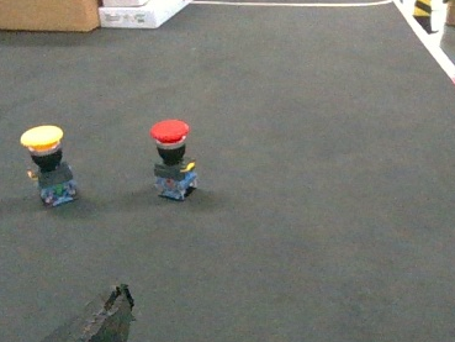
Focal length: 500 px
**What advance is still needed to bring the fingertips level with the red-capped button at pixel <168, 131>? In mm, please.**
383 mm

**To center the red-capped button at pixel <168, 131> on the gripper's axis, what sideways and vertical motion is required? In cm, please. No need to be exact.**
Left 13 cm; down 13 cm

